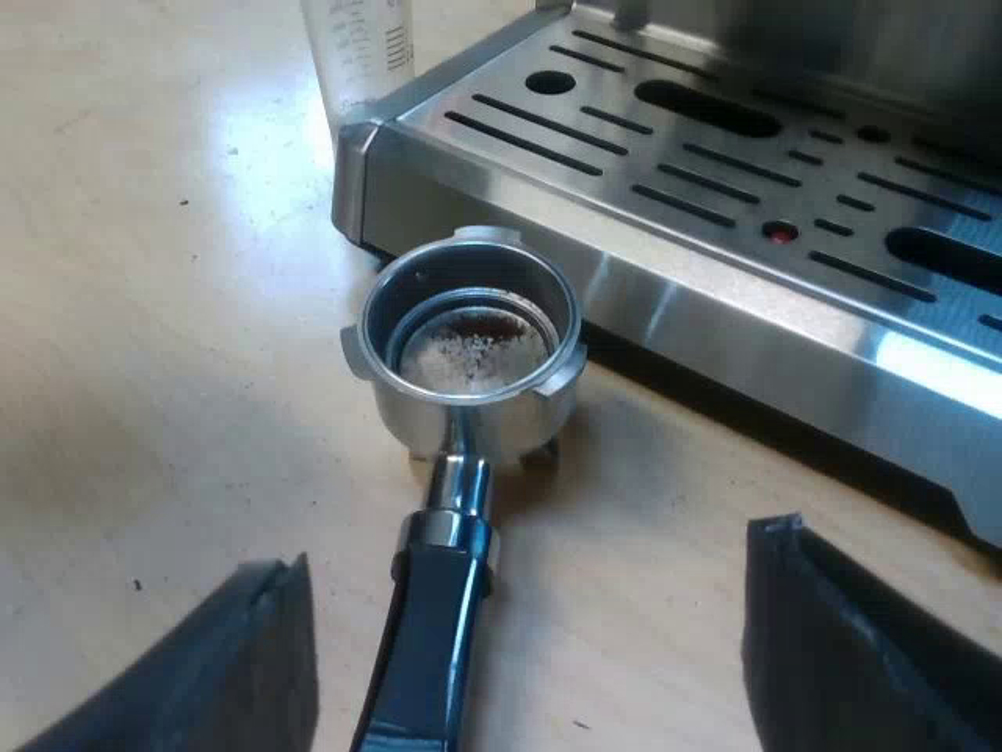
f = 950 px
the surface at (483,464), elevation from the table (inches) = 1.5
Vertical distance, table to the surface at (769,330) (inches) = 1.9
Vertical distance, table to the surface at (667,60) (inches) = 2.2
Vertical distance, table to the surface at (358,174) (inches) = 1.7
